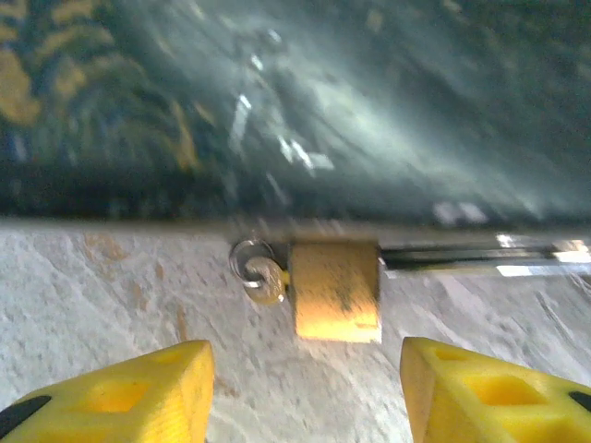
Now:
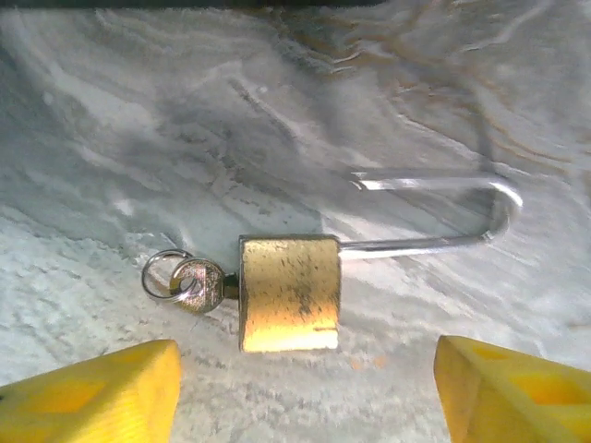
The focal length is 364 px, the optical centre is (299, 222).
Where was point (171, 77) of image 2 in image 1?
[502, 284]
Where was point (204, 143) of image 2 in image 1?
[513, 333]
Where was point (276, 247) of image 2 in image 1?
moved
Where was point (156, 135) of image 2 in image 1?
[485, 320]
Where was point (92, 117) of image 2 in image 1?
[449, 300]
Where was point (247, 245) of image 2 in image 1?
moved
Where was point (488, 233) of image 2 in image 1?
out of view
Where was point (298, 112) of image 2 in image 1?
[574, 323]
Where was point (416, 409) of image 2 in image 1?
out of view
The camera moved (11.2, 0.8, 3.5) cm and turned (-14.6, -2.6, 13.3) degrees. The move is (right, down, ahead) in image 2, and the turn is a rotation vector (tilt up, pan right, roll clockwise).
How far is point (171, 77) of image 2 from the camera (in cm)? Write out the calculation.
In image 1: (502, 284)
Lens distortion: small
Corrected for the turn = (502, 284) rotated by (14.6, 2.6, -13.3) degrees = (524, 140)
Shift in x = 524 − 171 = 353 px
Pixels from centre = 524 − 299 = 225 px
Depth = (focal length × move right − pixels from centre × move ahead) ÷ shift = (364 × 11.2 − 225 × 3.5) ÷ 353 = (4076.8 − 787.5) ÷ 353 = 3289.3 ÷ 353 = 9.3 cm
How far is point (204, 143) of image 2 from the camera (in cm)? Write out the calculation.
In image 1: (513, 333)
Lens distortion: small
Corrected for the turn = (513, 333) rotated by (14.6, 2.6, -13.3) degrees = (539, 186)
Shift in x = 539 − 204 = 335 px
Pixels from centre = 539 − 299 = 240 px
Depth = (focal length × move right − pixels from centre × move ahead) ÷ shift = (364 × 11.2 − 240 × 3.5) ÷ 335 = (4076.8 − 840) ÷ 335 = 3236.8 ÷ 335 = 9.7 cm
